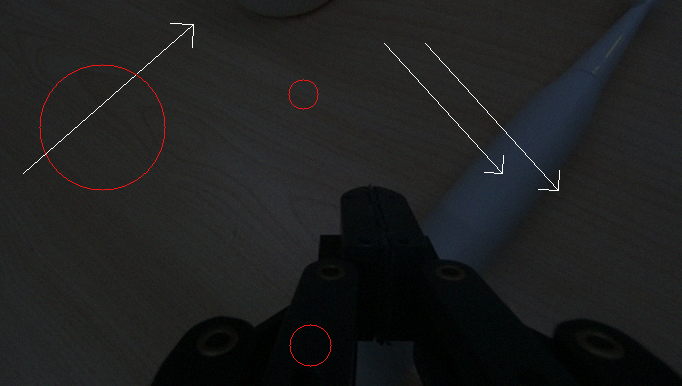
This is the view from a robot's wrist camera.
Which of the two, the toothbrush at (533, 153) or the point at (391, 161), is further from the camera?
The point at (391, 161).
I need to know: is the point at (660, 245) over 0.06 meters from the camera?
Yes.
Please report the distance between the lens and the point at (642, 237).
0.121 meters.
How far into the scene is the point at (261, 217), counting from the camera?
0.142 meters.
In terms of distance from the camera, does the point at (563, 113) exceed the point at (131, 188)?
No.
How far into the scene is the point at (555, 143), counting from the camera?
0.128 meters.
